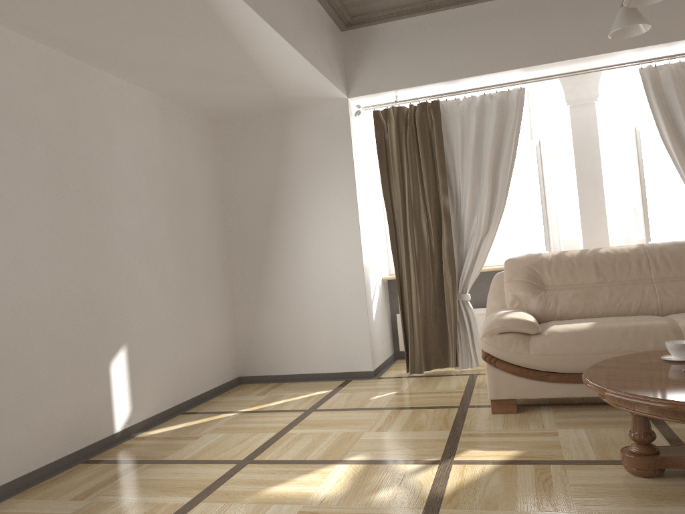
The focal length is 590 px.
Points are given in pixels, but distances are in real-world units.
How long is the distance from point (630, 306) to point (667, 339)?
0.55m

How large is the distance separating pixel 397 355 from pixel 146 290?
8.57 ft

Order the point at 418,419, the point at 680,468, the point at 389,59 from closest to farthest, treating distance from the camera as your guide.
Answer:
1. the point at 680,468
2. the point at 418,419
3. the point at 389,59

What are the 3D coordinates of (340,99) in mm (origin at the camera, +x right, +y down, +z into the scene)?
(-19, -1295, 4878)

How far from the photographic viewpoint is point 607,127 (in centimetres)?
516

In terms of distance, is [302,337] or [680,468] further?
[302,337]

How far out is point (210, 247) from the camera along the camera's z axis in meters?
4.88

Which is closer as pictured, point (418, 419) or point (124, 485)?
point (124, 485)

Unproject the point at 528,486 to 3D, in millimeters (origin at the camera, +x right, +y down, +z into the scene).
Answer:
(730, 901, 2325)

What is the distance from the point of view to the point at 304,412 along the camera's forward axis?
3.88 meters

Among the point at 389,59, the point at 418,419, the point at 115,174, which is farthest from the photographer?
the point at 389,59

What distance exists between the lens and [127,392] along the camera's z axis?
3695mm

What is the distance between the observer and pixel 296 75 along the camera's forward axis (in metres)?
4.18

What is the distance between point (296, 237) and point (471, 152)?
1600 mm

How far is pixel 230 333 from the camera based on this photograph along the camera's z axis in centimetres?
508

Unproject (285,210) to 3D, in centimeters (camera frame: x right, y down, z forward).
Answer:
(-49, -39, 503)

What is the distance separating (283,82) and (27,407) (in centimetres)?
269

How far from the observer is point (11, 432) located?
9.32 ft

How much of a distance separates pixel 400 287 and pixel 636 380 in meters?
2.77

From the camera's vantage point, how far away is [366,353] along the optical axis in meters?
4.85

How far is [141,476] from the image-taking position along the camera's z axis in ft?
9.46

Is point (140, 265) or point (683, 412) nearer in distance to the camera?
point (683, 412)

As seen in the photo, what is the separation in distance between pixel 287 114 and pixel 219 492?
3.31m
